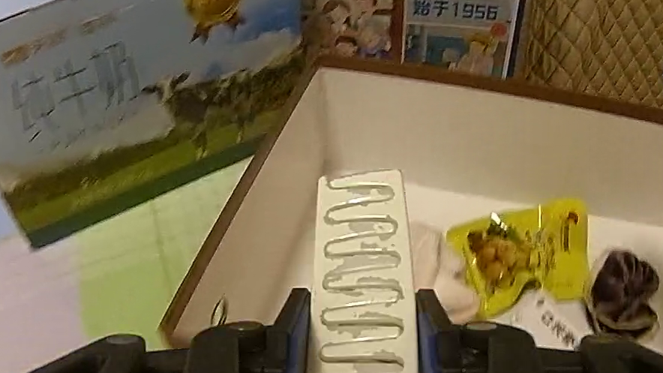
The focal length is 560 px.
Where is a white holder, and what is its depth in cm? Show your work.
Pixel: (363, 353)
Edges: (311, 311), (415, 311)
Apparent span = 415 − 311 = 104 px
Actual span ≈ 2.5 cm
Distance = focal length × actual span ÷ apparent span = 560 × 2.5 ÷ 104 = 13.5 cm
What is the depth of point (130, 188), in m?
0.439
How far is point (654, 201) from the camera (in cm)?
42.2
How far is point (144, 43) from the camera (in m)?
0.372
